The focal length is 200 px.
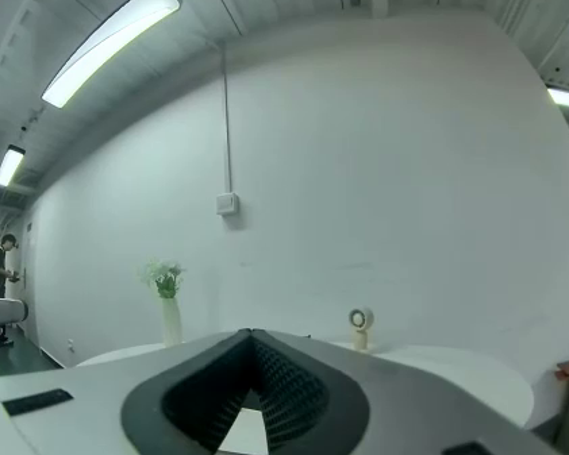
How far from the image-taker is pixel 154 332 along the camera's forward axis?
88.7 centimetres

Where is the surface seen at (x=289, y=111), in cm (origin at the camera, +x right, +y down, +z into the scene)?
(3.9, -55.9, 92.3)

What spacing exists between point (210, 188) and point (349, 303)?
2.626ft

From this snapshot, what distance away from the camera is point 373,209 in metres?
0.757

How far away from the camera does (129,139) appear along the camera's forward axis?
1258mm

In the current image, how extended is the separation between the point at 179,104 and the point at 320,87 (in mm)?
935

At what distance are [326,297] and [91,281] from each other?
1670 millimetres

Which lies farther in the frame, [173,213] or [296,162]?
[173,213]

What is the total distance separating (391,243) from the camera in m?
0.720

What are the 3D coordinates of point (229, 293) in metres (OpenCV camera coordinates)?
(-0.234, 0.287, 0.828)

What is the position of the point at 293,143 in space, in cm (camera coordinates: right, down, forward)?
(4.8, -37.3, 88.5)

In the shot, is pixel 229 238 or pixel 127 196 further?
pixel 127 196

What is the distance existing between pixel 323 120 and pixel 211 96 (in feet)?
2.377

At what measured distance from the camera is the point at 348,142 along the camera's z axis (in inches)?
32.52

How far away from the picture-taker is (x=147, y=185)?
1.086 metres

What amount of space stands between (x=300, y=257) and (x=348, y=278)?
0.635 feet

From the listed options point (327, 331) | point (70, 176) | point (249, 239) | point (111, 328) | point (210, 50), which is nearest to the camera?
point (327, 331)

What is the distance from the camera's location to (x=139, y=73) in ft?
4.209

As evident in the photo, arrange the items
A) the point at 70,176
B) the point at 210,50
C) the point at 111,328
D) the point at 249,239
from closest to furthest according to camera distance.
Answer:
the point at 249,239 < the point at 111,328 < the point at 210,50 < the point at 70,176

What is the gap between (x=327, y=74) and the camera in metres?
0.911

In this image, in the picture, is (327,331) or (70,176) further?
(70,176)

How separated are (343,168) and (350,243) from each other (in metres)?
0.302

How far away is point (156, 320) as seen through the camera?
899mm
